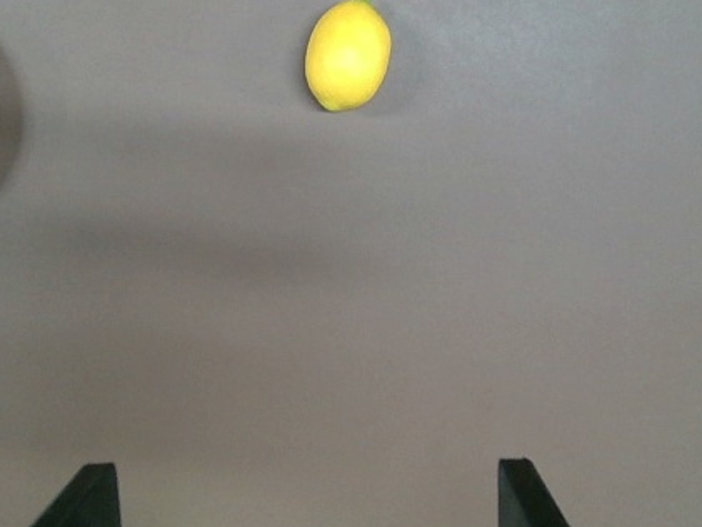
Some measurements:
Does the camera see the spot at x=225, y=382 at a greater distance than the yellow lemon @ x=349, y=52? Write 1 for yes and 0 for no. 1
